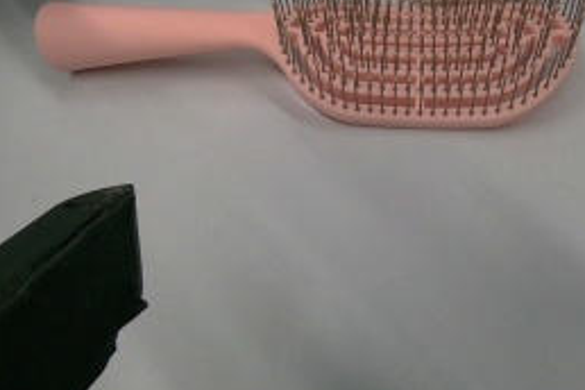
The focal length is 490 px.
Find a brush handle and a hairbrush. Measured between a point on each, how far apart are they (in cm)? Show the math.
Brush handle: pixel (91, 35), depth ≈ 20.8 cm
Hairbrush: pixel (416, 51), depth ≈ 19.6 cm
Offset across the image ≈ 13.5 cm
Depth offset = 20.8 − 19.6 = 1.2 cm
Straight-line distance = √(offset across the image² + depth offset²) = √(13.5² + 1.2²) = 13.6 cm
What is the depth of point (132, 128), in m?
0.207
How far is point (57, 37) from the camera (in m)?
0.208
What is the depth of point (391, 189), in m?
0.177
